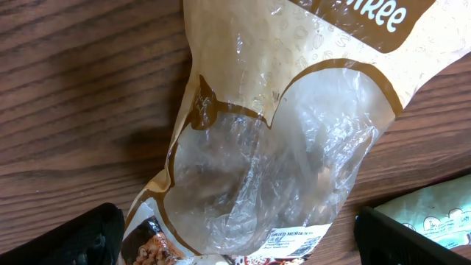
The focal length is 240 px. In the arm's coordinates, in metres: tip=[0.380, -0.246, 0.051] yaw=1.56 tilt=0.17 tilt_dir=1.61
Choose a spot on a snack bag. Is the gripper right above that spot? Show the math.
Snack bag: at (272, 162)
Where the gripper would land: (227, 187)
Offset right in the picture ≈ 0.022 m
Offset up in the picture ≈ 0.011 m
Picture right, in the arm's axes = (cos(yaw), sin(yaw)) = (cos(1.56), sin(1.56)) = (0.011, 1.000)
Picture up, in the arm's axes = (-sin(yaw), cos(yaw)) = (-1.000, 0.011)
Move = offset right × picture right + offset up × picture up = 0.022 × (0.011, 1.000) + 0.011 × (-1.000, 0.011) = (-0.011, 0.022) m
Goal = tip + move = (0.380, -0.246) + (-0.011, 0.022) = (0.369, -0.224) m
Length of the move = √((-0.011)² + 0.022²) = 0.025 m
Lined up (within 0.02 m)? 0.025 ≥ 0.02, so no
